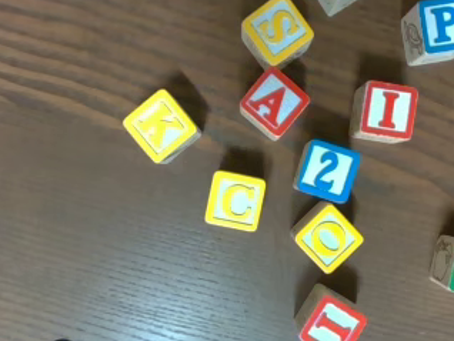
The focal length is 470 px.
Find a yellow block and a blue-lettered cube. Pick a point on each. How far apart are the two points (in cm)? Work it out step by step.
Yellow block: pixel (237, 190), depth ≈ 25.8 cm
Blue-lettered cube: pixel (330, 161), depth ≈ 25.9 cm
Difference in the image plane ≈ 5.4 cm
Depth difference = 25.9 - 25.8 = 0.1 cm
Total distance = sqrt(difference in the image plane^2 + depth difference^2) = sqrt(5.4^2 + 0.1^2) = 5.4 cm
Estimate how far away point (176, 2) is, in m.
0.278
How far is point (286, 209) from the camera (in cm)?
29.0
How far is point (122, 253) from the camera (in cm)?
28.6
